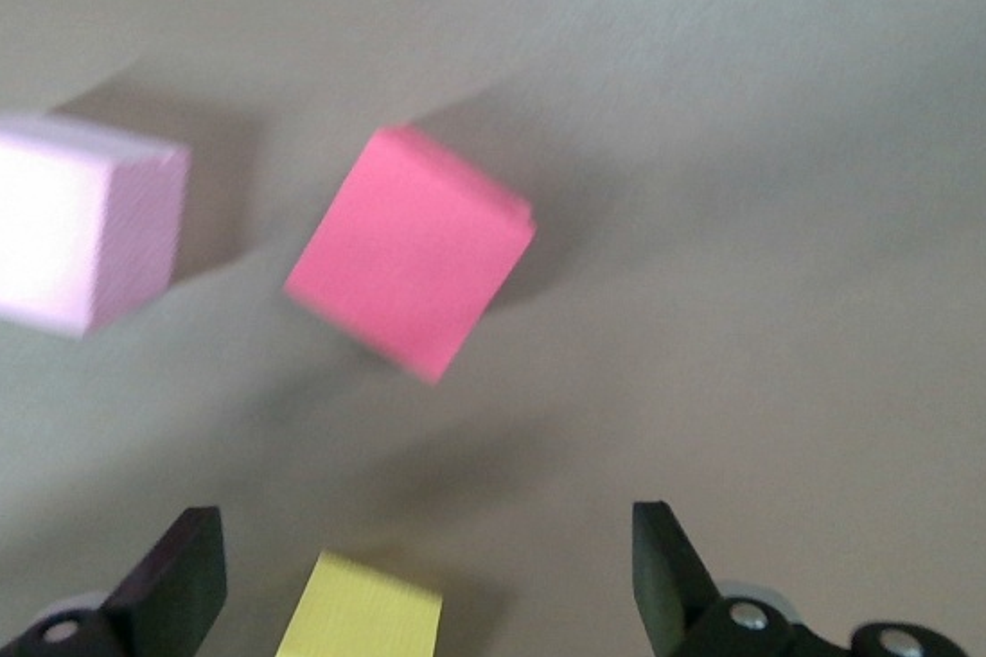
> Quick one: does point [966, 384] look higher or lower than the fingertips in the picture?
higher
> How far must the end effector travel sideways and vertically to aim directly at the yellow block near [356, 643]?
3.7 centimeters to the left / 10.9 centimeters down
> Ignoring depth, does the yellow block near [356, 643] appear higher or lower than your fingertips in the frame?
lower
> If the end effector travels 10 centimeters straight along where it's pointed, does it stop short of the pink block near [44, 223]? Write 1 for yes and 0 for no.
0
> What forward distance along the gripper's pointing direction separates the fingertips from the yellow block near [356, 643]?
10.4 centimeters
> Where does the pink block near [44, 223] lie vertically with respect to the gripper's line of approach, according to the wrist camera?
6.4 centimeters up
